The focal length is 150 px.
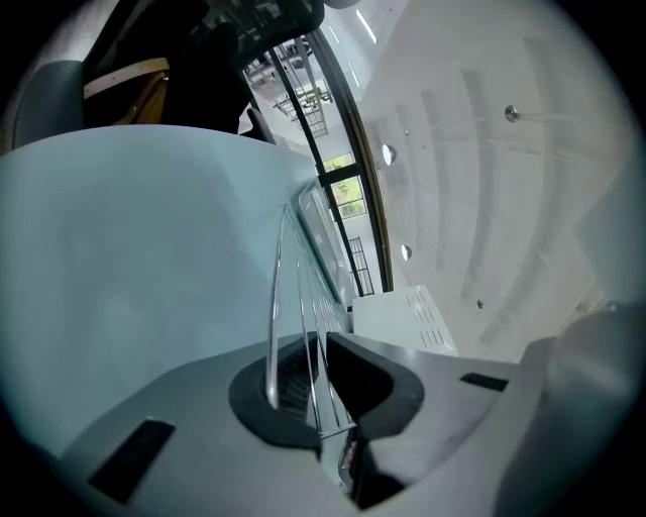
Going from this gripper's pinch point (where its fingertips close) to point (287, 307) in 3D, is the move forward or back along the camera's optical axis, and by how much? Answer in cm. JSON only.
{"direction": "forward", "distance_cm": 5.3}

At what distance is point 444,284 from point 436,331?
5440 millimetres

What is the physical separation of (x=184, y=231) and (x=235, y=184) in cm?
7.6

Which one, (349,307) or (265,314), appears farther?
(349,307)

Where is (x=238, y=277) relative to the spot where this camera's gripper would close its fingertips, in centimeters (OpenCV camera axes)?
(-7.2, -3.9, -0.1)

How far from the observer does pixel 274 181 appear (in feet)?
0.67

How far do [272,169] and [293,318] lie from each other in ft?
0.70

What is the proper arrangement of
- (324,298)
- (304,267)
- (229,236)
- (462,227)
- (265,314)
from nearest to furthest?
(229,236) → (265,314) → (304,267) → (324,298) → (462,227)

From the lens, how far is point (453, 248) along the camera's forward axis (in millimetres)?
3509

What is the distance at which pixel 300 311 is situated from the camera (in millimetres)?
189

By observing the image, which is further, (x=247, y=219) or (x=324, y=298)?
(x=324, y=298)

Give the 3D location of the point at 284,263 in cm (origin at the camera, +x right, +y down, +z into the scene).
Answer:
(-4.6, 0.5, 18.2)

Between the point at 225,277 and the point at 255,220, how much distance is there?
7.2 centimetres

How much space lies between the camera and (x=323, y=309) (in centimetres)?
27.5

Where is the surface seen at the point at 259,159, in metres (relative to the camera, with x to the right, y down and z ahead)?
(-0.083, -0.135, 0.177)

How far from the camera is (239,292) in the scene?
0.349 feet

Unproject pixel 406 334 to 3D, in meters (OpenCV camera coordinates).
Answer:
(0.218, 0.196, 0.342)

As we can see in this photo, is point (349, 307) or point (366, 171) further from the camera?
point (366, 171)

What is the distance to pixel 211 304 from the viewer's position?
3.16 inches

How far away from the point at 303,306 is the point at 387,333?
29.2 cm

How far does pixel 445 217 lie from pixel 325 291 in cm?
475.4

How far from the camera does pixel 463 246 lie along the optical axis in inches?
122.46

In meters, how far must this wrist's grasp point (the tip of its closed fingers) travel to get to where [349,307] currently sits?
0.41

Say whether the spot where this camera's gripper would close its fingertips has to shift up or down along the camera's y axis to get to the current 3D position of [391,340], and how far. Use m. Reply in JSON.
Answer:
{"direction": "down", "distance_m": 0.158}

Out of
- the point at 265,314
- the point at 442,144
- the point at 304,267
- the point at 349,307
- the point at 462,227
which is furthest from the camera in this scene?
the point at 462,227

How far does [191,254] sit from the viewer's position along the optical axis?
0.244 ft

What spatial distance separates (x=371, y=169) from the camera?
0.62 meters
